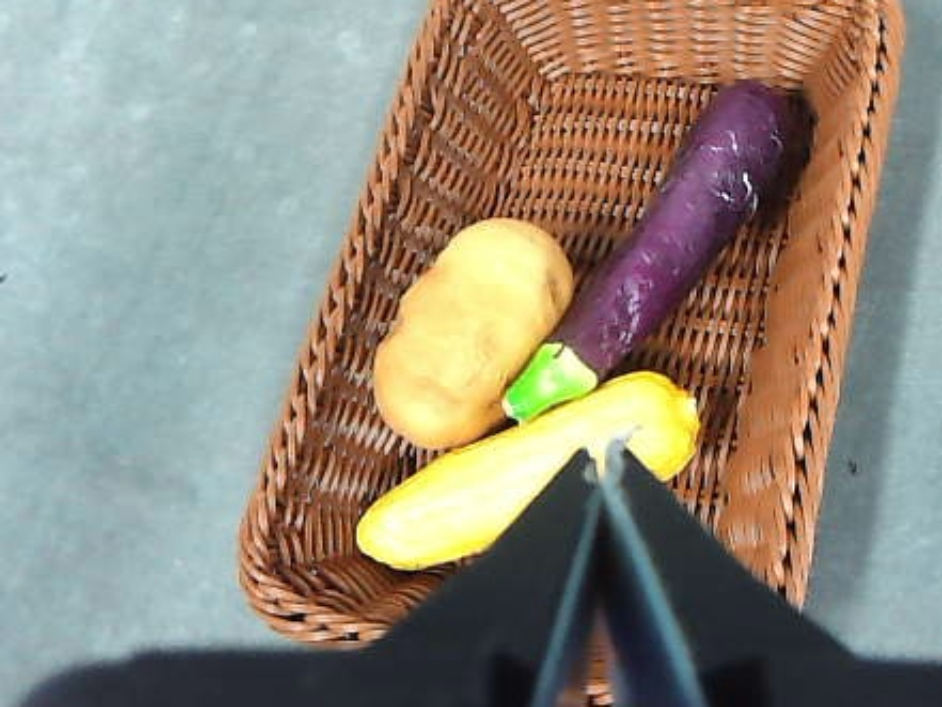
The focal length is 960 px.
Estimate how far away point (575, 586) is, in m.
0.092
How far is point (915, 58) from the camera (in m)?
0.427
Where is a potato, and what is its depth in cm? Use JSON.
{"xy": [473, 330], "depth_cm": 34.0}
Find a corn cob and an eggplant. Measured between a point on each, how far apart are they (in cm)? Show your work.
Corn cob: pixel (494, 490), depth ~ 34.0 cm
Eggplant: pixel (682, 240), depth ~ 35.4 cm
Gap across the image ~ 11.2 cm
Depth gap = 35.4 - 34.0 = 1.4 cm
Distance = sqrt(gap across the image**2 + depth gap**2) = sqrt(11.2**2 + 1.4**2) = 11.3 cm
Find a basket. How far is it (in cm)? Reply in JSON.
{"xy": [556, 95], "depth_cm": 44.4}
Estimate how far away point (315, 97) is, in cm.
47.4
